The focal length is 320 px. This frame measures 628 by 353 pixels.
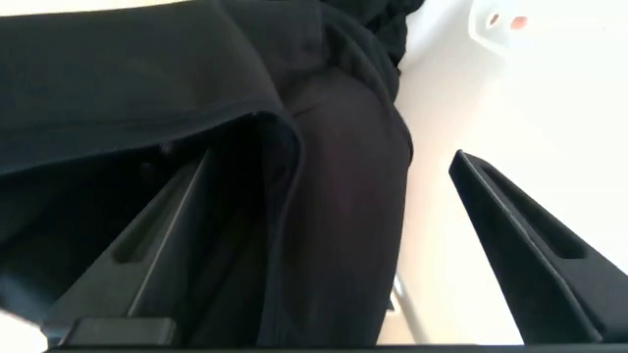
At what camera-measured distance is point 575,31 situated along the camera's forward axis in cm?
22.7

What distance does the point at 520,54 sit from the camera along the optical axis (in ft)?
0.838

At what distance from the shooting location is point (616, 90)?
0.613ft

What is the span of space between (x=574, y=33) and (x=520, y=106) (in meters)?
0.064

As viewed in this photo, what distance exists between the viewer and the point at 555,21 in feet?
0.803

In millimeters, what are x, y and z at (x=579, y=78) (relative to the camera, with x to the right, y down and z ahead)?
(181, -64, 208)

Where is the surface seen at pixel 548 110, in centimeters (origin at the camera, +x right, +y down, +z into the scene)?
(16.3, -4.4, 21.3)

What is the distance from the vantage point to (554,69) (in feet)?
0.741

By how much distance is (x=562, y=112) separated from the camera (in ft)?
0.673

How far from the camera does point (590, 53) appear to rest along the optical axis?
212 millimetres

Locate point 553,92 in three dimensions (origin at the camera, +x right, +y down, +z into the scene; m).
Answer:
(0.170, -0.057, 0.217)

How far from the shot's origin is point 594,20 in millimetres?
219

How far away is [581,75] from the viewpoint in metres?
0.208

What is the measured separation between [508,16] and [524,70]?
76 mm
